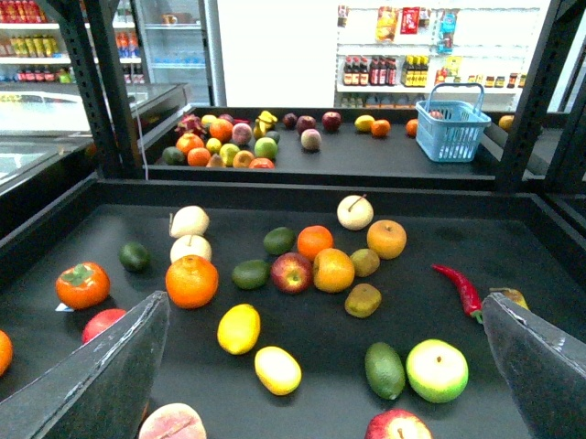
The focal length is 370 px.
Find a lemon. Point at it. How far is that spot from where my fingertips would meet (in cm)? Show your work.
Where the fingertips would meet: pixel (321, 305), depth ≈ 10.0 cm
Lemon: pixel (239, 327), depth ≈ 58.0 cm
Ahead = object depth − fingertip depth = 58.0 − 10.0 = 48.0 cm
Right of the fingertips ≈ -9.3 cm
Down from the fingertips ≈ 14.3 cm
Distance = √(ahead² + right² + down²) = √(48.0² + (-9.3)² + 14.3²) = 50.9 cm
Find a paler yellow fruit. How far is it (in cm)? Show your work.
Pixel: (276, 370)
Opposite edges: (258, 351), (296, 389)
Apparent size = √((296 − 258)² + (389 − 351)²) = 54 px
Real size ≈ 7.9 cm
Depth = focal length × real size / apparent size = 370 × 7.9 / 54 = 54.1 cm
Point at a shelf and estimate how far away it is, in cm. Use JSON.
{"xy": [549, 257], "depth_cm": 81.6}
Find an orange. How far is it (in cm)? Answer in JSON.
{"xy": [190, 281], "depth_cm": 65.1}
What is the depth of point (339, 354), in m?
0.60
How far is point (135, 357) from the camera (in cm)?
8.2
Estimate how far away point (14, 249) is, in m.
0.75
